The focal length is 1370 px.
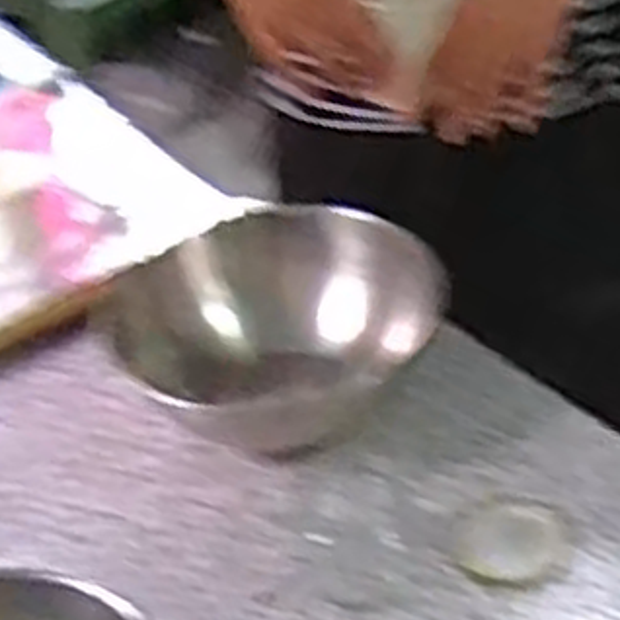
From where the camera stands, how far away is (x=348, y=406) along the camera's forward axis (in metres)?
0.952

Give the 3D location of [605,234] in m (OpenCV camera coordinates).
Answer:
(0.235, -0.060, 1.071)

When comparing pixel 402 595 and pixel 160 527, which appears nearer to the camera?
pixel 402 595

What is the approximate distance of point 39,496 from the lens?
980 millimetres

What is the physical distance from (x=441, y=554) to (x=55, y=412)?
332mm

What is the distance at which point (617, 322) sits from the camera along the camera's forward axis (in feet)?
3.598

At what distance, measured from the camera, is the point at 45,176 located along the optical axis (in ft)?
3.682

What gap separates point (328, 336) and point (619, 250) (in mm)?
252

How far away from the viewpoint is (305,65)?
3.058 feet

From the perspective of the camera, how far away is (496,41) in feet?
2.980

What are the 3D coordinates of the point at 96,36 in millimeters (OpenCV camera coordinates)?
(-335, -432, 2178)

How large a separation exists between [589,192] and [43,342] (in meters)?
0.448

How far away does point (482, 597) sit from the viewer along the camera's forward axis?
2.801ft

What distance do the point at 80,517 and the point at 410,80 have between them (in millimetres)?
379

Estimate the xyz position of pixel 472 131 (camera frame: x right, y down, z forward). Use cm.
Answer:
(11.2, -12.3, 93.3)

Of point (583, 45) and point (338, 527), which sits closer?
point (338, 527)

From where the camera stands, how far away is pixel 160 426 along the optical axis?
1.022 meters

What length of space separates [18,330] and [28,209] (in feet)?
0.320

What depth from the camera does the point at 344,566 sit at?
2.826 ft

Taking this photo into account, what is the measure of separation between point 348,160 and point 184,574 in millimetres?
373
